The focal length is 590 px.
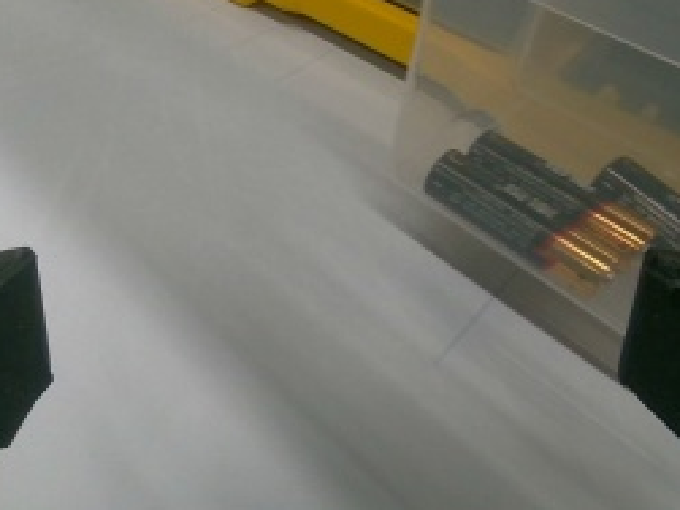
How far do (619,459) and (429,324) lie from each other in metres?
0.055

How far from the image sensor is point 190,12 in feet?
0.860

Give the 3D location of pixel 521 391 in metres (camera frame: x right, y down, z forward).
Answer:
(0.046, 0.035, 0.155)

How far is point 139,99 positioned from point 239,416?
0.135 meters

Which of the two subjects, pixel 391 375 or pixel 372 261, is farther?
pixel 372 261

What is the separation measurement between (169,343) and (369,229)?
0.234ft

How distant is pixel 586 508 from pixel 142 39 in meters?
0.230

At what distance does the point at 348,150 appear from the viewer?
21.1 centimetres

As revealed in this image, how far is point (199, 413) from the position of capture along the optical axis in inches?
5.48

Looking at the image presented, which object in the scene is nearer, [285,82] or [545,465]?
[545,465]

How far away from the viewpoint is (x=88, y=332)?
0.149m

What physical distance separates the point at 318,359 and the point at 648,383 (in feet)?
0.282

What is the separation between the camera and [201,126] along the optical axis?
21.0 centimetres

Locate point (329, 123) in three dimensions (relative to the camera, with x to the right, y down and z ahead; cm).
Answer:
(-0.4, -4.9, 21.9)

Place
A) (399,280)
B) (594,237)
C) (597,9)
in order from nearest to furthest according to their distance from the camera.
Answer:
1. (597,9)
2. (594,237)
3. (399,280)

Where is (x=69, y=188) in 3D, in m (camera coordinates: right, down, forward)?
(-0.087, -0.021, 0.182)

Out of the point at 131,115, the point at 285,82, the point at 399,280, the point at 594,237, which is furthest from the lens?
the point at 285,82

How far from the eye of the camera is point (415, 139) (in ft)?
0.517

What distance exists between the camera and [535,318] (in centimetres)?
17.1

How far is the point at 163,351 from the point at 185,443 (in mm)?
26

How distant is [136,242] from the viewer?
171mm

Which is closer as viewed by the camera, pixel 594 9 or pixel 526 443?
pixel 594 9

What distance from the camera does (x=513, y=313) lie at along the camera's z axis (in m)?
0.172
